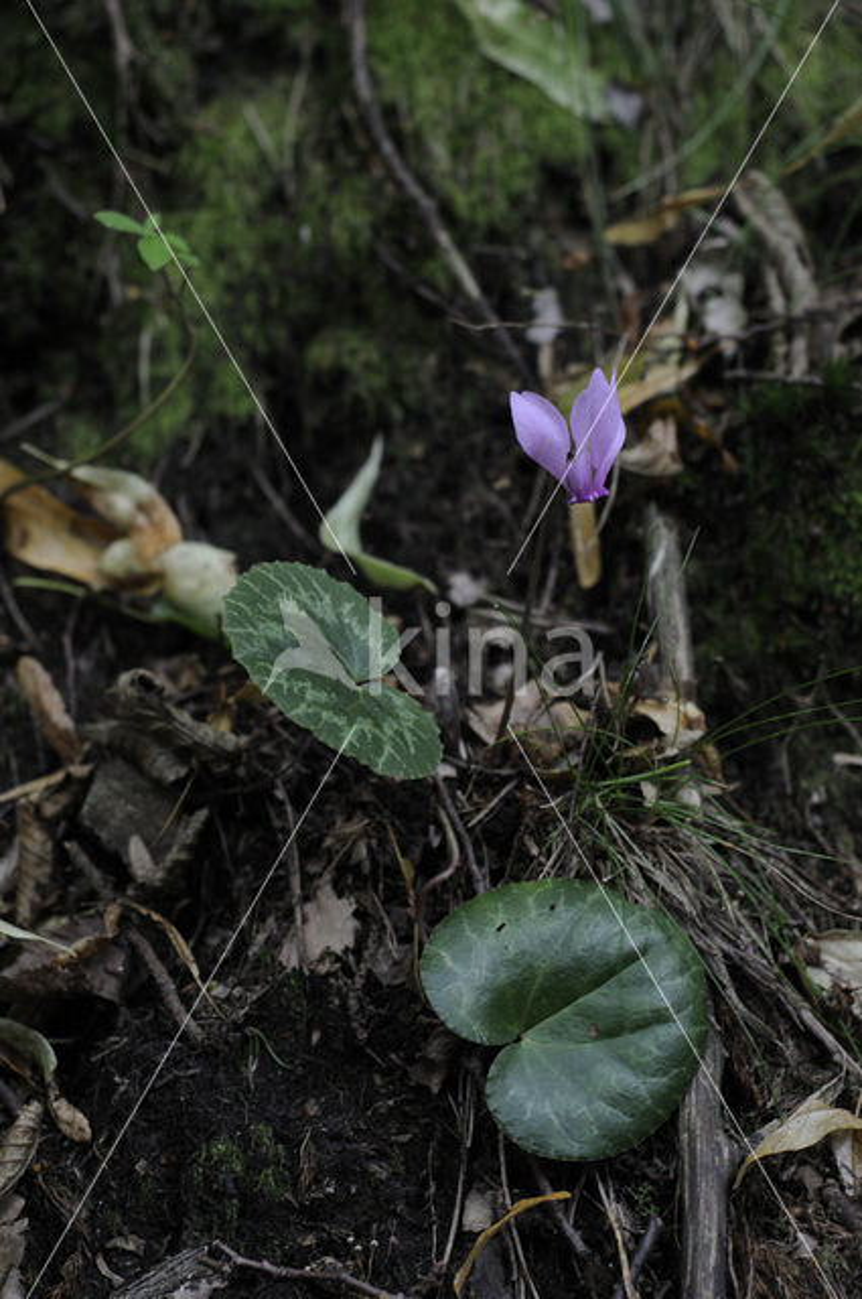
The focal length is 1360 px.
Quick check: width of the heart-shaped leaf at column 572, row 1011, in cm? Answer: 6.3 centimeters
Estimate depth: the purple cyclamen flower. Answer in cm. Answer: 30.1 centimeters
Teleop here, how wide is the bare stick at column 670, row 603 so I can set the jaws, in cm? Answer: 1.0 centimeters
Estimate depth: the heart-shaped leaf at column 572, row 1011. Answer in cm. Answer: 29.5 centimeters
